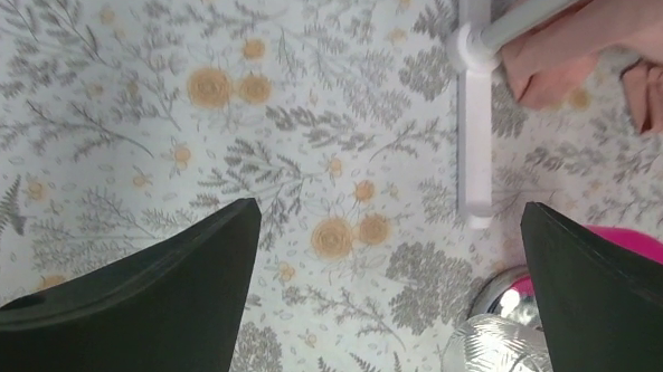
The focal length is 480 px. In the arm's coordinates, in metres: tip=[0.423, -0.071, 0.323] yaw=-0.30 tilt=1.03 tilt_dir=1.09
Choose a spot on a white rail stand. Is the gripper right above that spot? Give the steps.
White rail stand: pixel (474, 59)
Spot straight below the gripper: (299, 210)
Gap right in the picture ≈ 0.170 m
Gap up in the picture ≈ 0.154 m
Picture right, in the arm's axes = (cos(yaw), sin(yaw)) = (cos(-0.30), sin(-0.30)) = (0.955, -0.296)
Picture up, in the arm's axes = (-sin(yaw), cos(yaw)) = (0.296, 0.955)
Move = gap right × picture right + gap up × picture up = 0.170 × (0.955, -0.296) + 0.154 × (0.296, 0.955) = (0.208, 0.097) m
Goal = tip + move = (0.423, -0.071) + (0.208, 0.097) = (0.631, 0.026) m
Distance to move = √(0.208² + 0.097²) = 0.230 m
Lined up (within 0.02 m)? 0.230 ≥ 0.02, so no
